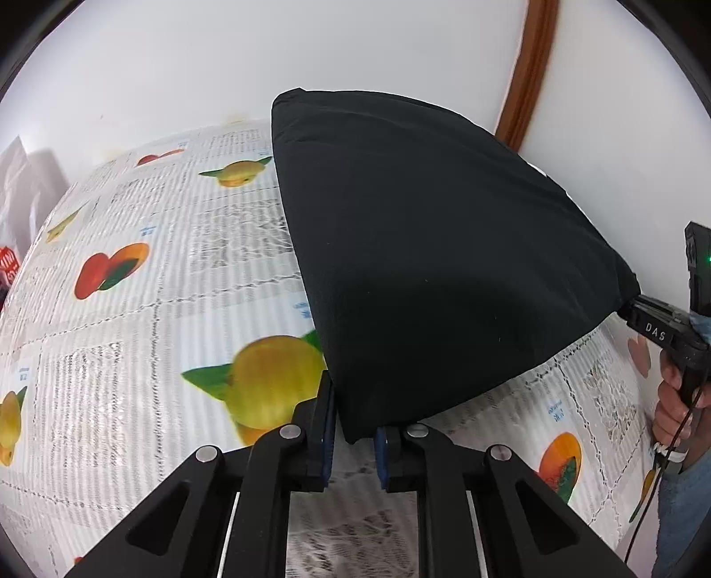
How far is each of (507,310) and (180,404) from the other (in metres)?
0.174

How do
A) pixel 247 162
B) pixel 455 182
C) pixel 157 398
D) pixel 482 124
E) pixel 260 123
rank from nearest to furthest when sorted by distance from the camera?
pixel 157 398 < pixel 455 182 < pixel 247 162 < pixel 260 123 < pixel 482 124

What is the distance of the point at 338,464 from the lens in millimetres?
101

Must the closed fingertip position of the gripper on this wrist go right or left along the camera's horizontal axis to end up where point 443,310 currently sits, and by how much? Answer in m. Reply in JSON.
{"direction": "right", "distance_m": 0.043}

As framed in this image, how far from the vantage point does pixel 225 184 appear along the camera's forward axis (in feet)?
0.755

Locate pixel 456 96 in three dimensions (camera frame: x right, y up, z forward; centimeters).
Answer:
(22.1, 43.0, 41.2)

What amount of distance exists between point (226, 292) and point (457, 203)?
163 millimetres

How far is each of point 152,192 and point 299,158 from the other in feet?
0.601

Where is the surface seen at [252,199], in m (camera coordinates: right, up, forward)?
(-0.085, 0.091, 0.215)

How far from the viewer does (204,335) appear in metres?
0.133

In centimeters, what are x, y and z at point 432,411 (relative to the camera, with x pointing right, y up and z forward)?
(3.4, -4.4, 10.3)

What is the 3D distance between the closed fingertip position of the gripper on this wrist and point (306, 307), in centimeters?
4.6

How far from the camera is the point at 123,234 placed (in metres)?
0.179

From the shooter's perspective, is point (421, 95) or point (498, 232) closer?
point (498, 232)

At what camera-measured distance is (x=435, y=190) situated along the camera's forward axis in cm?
17.2

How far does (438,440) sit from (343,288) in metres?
0.074

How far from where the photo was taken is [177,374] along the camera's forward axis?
11.7 centimetres

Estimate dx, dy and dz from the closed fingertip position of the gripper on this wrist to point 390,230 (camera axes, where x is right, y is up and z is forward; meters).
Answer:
(0.022, 0.075, 0.012)

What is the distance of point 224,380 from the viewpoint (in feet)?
0.392

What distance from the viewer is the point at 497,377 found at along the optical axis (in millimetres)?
114

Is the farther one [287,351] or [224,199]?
[224,199]

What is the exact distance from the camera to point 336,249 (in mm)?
133

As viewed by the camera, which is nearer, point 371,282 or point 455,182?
point 371,282

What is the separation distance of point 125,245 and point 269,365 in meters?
0.177

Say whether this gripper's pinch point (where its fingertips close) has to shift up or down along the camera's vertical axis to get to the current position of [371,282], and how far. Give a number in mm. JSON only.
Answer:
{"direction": "up", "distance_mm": 44}

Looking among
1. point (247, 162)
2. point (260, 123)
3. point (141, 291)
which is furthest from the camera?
point (260, 123)

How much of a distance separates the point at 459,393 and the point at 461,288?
0.052 meters
